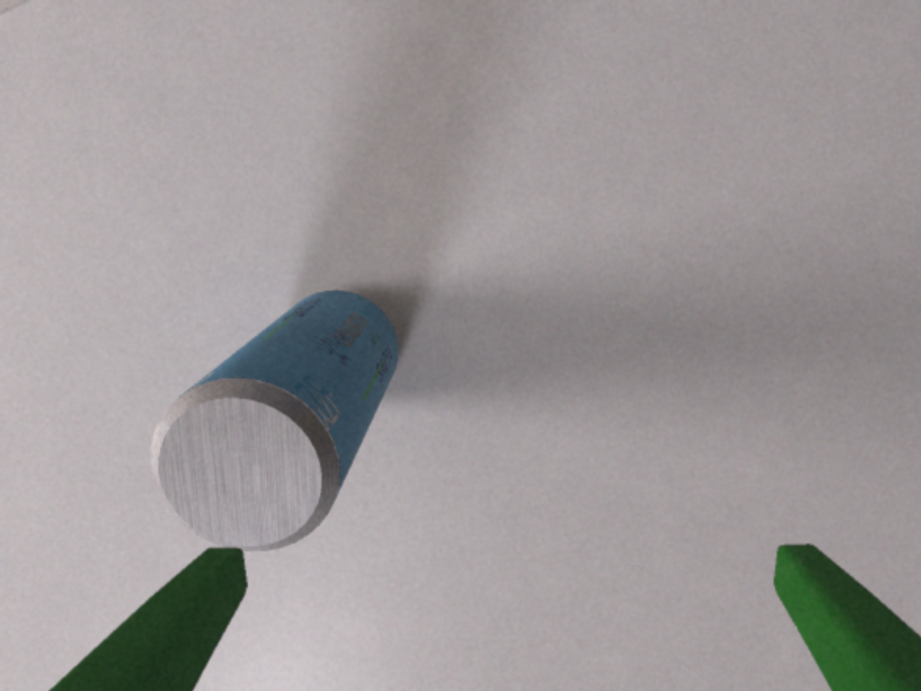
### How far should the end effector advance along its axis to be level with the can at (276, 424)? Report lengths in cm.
10

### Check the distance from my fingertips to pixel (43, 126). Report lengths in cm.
31

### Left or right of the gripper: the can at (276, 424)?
left

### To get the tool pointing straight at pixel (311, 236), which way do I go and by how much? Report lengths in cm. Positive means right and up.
-8, +2

